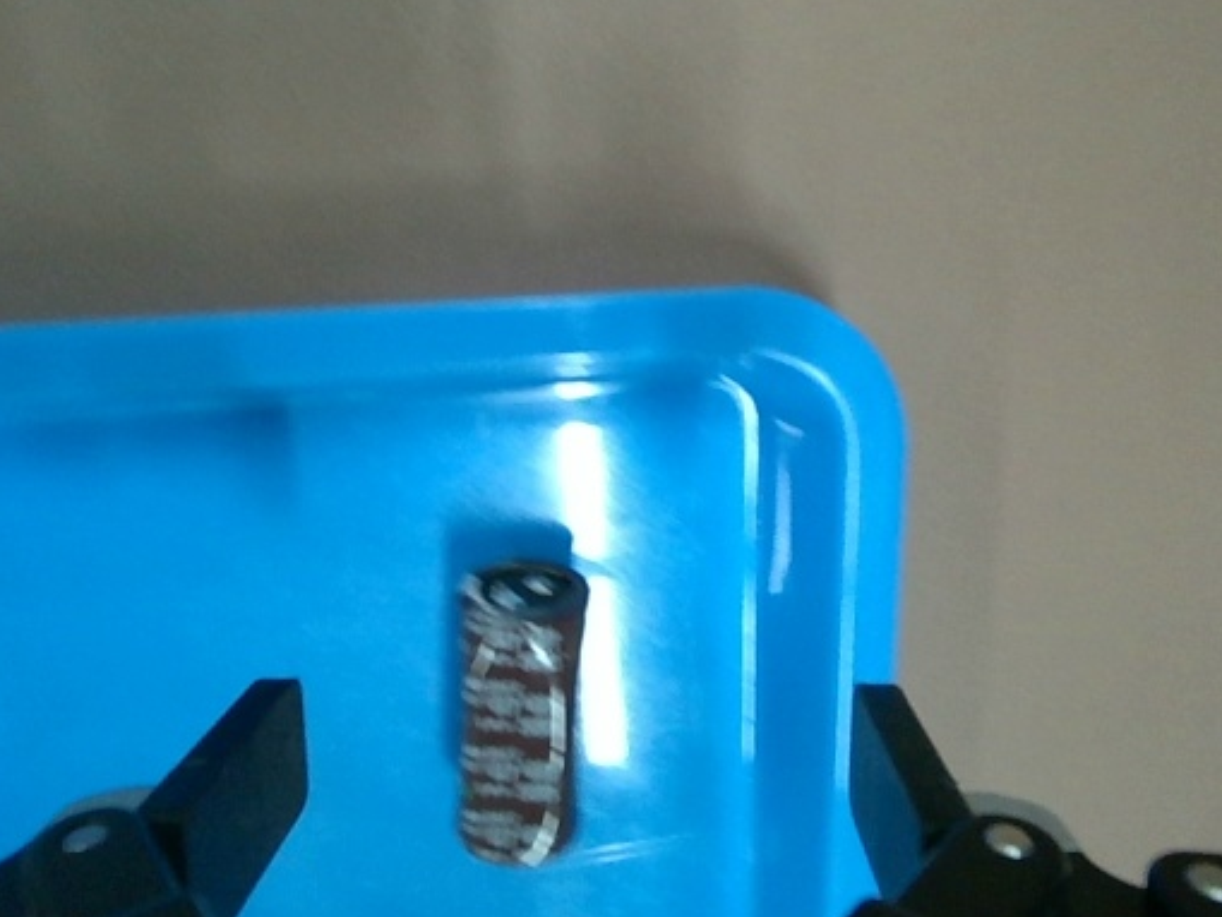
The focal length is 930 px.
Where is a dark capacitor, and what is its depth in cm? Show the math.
Location: (517, 709)
Opposite edges: (521, 865), (524, 562)
Apparent size = sqrt((524 - 521)^2 + (865 - 562)^2) = 303 px
True size ≈ 6.5 cm
Depth = focal length * true size / apparent size = 930 * 6.5 / 303 = 20.0 cm
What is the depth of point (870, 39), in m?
0.20
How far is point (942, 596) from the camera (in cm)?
24.4
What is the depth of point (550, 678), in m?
0.19
